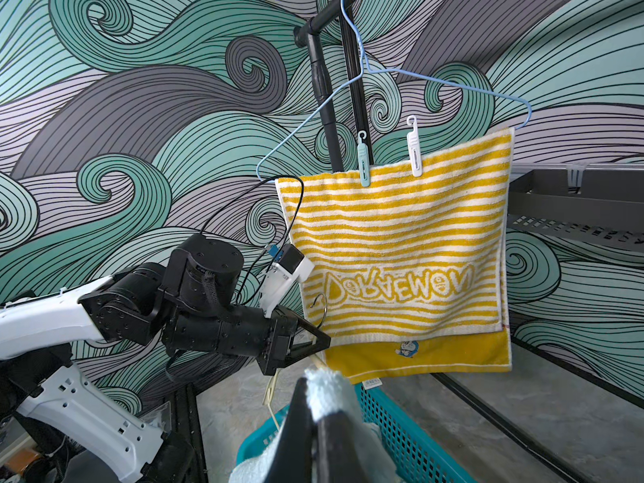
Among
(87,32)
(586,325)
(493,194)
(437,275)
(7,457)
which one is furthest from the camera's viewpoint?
(7,457)

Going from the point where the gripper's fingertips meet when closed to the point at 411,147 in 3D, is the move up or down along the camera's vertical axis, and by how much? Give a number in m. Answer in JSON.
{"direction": "up", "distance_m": 0.171}

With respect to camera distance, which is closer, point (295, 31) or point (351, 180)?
point (351, 180)

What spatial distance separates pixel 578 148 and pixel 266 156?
0.637 m

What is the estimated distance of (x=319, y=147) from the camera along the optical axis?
810 mm

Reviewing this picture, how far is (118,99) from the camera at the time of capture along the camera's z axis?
547 mm

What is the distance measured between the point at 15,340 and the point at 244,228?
0.490 m

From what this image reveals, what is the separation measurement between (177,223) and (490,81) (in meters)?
0.749

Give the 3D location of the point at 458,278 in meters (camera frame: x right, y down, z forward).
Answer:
(0.212, 0.054, 0.435)

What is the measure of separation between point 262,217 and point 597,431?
795mm

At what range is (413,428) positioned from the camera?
1.440 feet

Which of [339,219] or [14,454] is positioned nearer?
[339,219]

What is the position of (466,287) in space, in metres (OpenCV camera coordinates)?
(0.230, 0.068, 0.447)

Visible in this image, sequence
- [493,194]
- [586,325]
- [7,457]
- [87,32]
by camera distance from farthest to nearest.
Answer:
[7,457], [586,325], [87,32], [493,194]

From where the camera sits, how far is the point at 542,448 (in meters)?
0.474

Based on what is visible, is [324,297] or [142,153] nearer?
[324,297]

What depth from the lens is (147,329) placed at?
274 mm

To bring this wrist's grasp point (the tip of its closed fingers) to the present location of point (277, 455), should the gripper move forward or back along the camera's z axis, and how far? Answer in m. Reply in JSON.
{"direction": "back", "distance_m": 0.034}

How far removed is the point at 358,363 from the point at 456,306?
21.3 centimetres

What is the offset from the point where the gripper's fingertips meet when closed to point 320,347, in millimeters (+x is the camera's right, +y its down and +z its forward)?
(0, 91, 294)

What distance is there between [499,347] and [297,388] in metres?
0.528

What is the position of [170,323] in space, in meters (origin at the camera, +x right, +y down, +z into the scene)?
(-0.168, 0.084, 0.292)

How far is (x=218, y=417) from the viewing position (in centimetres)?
65.0

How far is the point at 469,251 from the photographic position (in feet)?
1.366

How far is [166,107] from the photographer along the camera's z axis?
0.594m

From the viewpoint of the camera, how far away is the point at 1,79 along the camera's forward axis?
18.02 inches

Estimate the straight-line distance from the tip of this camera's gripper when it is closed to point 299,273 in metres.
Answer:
0.263
